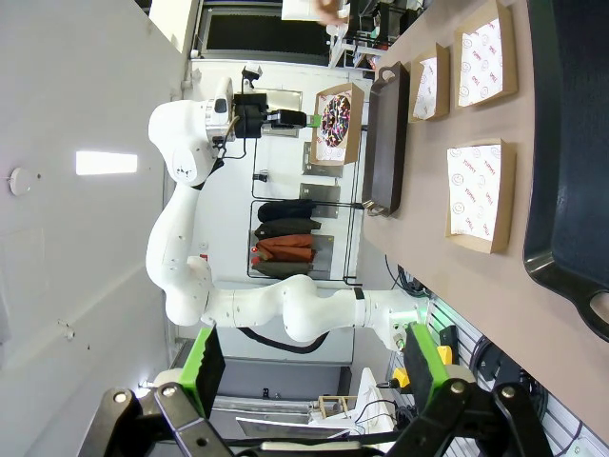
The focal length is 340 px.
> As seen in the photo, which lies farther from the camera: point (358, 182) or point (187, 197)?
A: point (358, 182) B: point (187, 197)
A
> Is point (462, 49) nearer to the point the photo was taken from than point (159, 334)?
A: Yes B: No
A
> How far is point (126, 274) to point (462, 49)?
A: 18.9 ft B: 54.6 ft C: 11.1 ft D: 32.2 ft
C
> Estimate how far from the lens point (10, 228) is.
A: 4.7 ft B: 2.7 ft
A
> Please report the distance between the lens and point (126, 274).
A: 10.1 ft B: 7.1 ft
A
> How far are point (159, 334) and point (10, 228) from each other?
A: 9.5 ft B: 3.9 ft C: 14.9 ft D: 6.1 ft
A
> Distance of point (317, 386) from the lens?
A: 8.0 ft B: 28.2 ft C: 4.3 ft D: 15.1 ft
D
